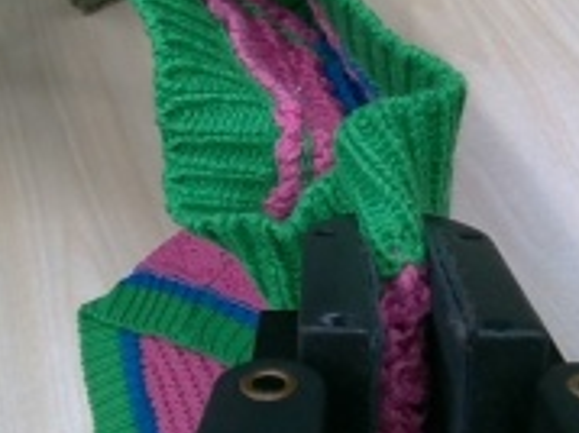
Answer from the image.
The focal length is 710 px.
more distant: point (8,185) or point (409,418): point (8,185)
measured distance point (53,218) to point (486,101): 18.9 centimeters
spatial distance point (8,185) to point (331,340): 28.2 centimeters
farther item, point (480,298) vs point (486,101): point (486,101)
